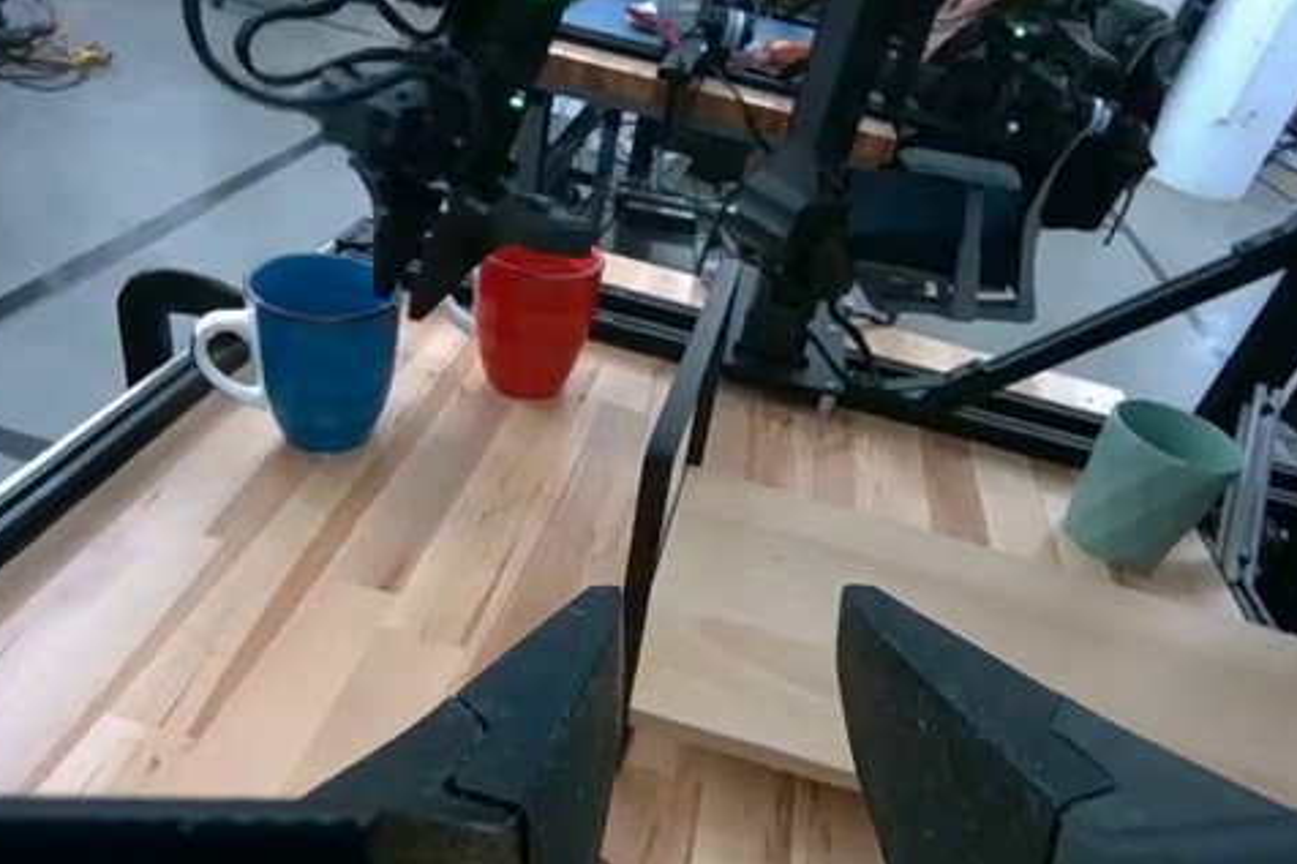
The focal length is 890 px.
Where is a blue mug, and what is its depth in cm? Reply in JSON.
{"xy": [314, 320], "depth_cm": 49.1}
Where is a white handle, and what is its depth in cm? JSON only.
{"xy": [230, 320], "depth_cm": 51.0}
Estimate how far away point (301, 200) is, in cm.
291.8
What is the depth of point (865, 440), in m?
0.709
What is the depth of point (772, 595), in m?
0.470
